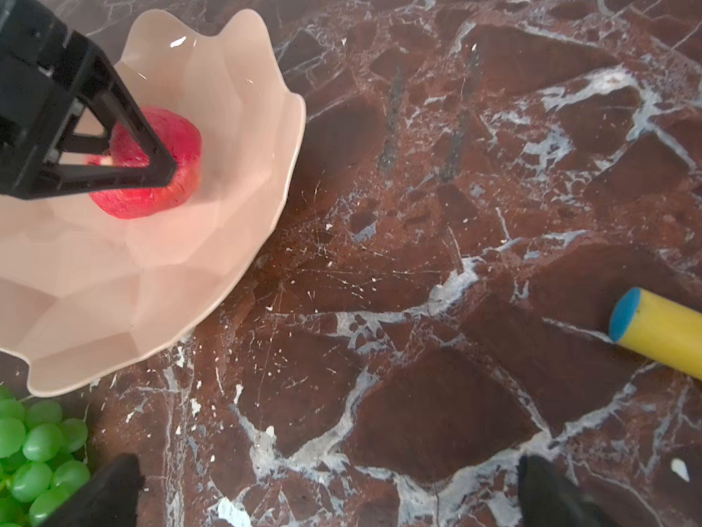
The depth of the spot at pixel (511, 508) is 7.4 in.
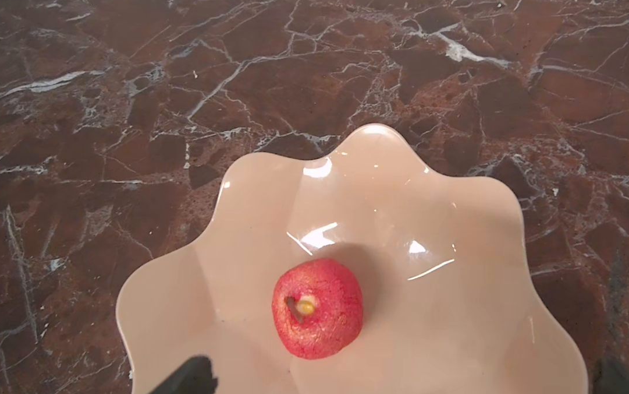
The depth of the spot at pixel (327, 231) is 11.7 in.
